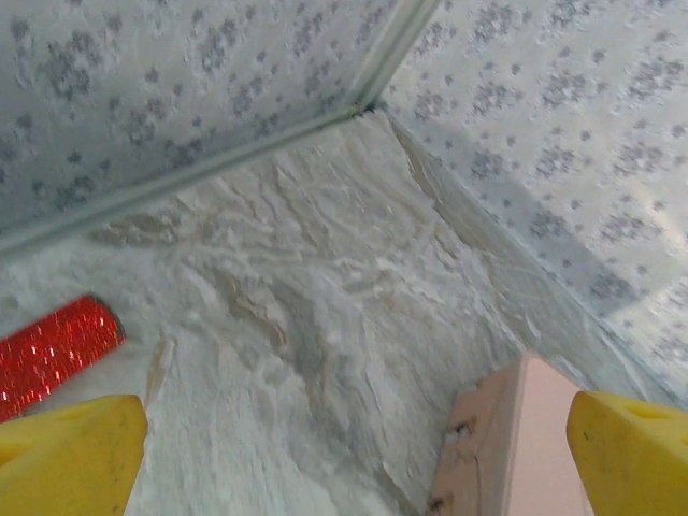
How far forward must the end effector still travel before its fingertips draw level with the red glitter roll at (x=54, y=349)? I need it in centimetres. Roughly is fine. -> 12
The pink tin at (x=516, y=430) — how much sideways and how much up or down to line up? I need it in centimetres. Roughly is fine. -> right by 11 / down by 16
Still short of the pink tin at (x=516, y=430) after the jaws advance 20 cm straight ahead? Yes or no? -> No.
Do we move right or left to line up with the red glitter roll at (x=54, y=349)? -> left
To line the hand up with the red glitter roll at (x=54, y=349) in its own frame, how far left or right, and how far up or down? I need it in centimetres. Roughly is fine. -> left by 17 / down by 7
